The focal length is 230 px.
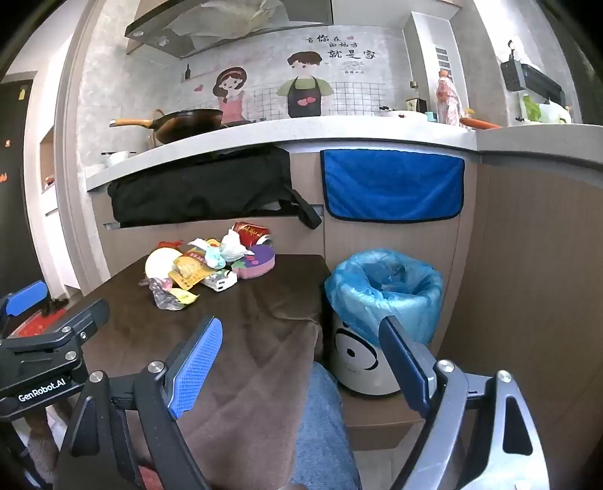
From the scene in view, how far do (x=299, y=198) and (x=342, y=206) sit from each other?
0.103m

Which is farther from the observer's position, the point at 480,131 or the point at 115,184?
the point at 115,184

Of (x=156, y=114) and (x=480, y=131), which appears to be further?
(x=156, y=114)

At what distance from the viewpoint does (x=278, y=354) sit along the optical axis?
11.23 inches

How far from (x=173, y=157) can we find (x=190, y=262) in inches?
12.09

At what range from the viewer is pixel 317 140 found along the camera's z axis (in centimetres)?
49.4

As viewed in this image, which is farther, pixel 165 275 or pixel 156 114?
pixel 156 114

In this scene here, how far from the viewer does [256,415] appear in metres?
0.197

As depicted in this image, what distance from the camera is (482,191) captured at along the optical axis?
0.433 meters

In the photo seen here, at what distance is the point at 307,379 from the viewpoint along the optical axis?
251mm

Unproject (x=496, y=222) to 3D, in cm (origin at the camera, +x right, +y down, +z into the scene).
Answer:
(45.2, -7.4, 38.6)

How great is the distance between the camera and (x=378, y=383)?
42.3 centimetres

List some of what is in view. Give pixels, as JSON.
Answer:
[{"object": "blue bag", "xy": [383, 290]}]

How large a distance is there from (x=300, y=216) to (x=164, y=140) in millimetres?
689

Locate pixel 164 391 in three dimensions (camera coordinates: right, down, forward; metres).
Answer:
(-0.047, 0.047, 0.060)

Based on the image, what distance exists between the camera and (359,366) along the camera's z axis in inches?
16.96

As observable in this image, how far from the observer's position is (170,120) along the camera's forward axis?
2.180 ft

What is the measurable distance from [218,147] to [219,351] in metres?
0.466
